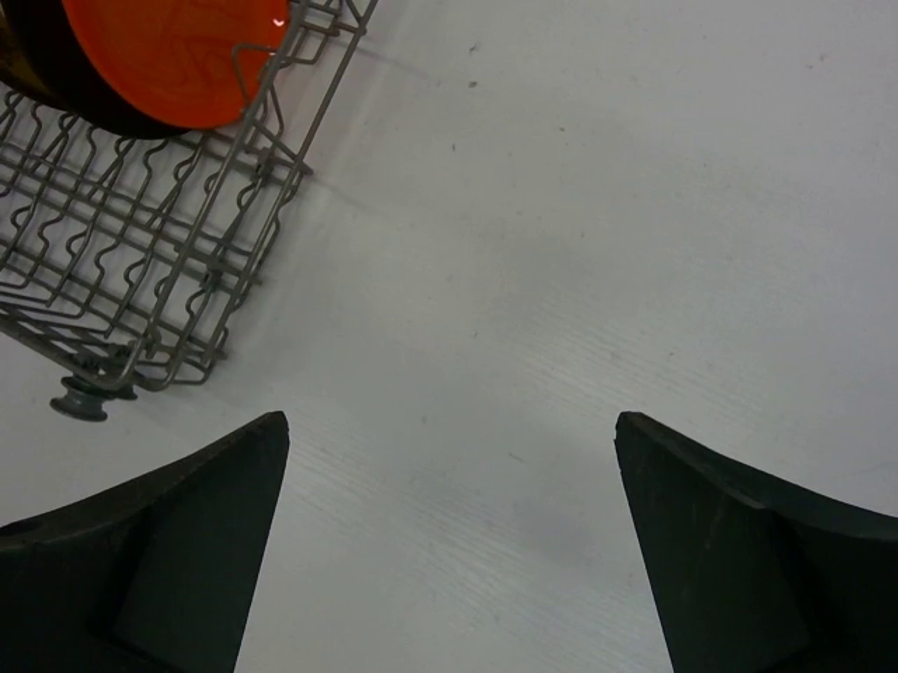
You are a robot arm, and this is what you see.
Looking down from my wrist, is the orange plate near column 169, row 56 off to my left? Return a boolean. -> true
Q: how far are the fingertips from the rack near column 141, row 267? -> roughly 0.352 meters
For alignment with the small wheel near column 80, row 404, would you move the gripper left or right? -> left
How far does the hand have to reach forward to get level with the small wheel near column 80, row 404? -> roughly 0.095 meters
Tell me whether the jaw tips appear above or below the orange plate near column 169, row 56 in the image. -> below
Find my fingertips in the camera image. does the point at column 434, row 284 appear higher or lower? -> higher
